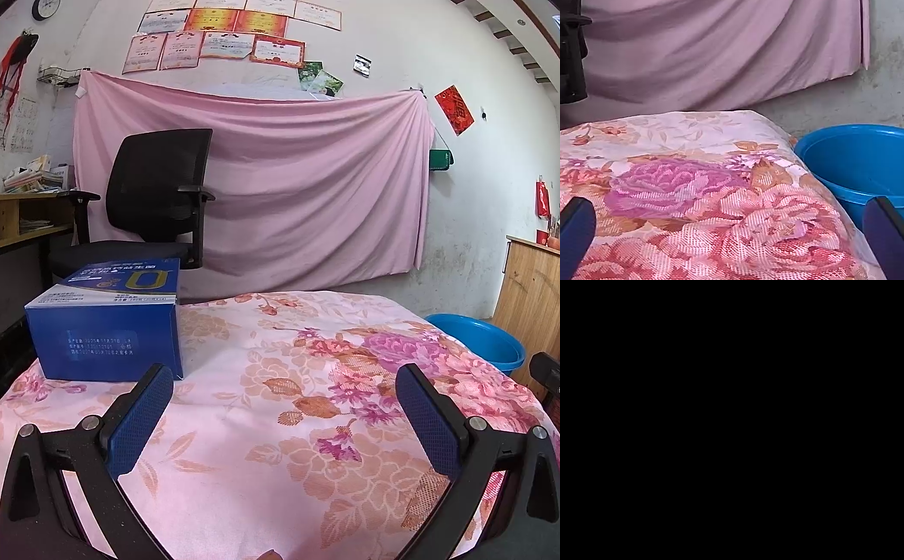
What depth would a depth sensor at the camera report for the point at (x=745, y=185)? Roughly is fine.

About 11 inches.

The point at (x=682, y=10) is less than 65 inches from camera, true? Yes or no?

yes

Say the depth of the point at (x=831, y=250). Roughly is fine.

Approximately 7 inches.

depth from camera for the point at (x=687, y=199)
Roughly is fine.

It's about 10 inches away.

